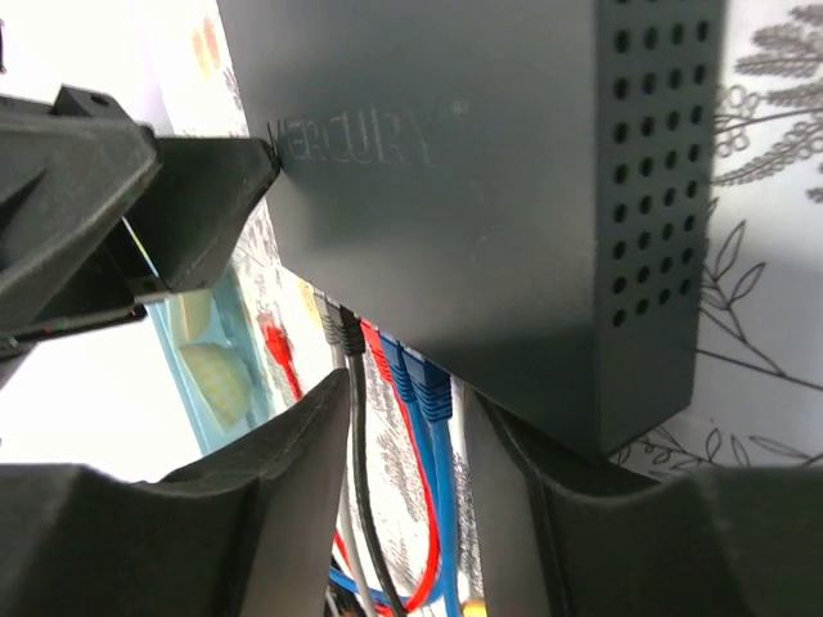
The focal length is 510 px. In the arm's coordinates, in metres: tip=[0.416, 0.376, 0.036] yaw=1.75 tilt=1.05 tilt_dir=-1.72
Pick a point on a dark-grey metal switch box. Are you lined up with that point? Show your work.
Dark-grey metal switch box: at (493, 185)
Where the gripper would land if lowered straight down: (415, 376)
Error right in the image: about 0.038 m
Error up in the image: about 0.071 m
Image right, in the arm's axes = (cos(yaw), sin(yaw)) = (cos(1.75), sin(1.75)) = (-0.178, 0.984)
Image up, in the arm's axes = (-sin(yaw), cos(yaw)) = (-0.984, -0.178)
Move = error right * image right + error up * image up = 0.038 * (-0.178, 0.984) + 0.071 * (-0.984, -0.178) = (-0.077, 0.025) m
Target = tip + move = (0.416, 0.376) + (-0.077, 0.025) = (0.339, 0.401) m
Length of the move = sqrt((-0.077)^2 + 0.025^2) = 0.081 m
Lined up (within 0.02 m)? 0.081 >= 0.02, so no
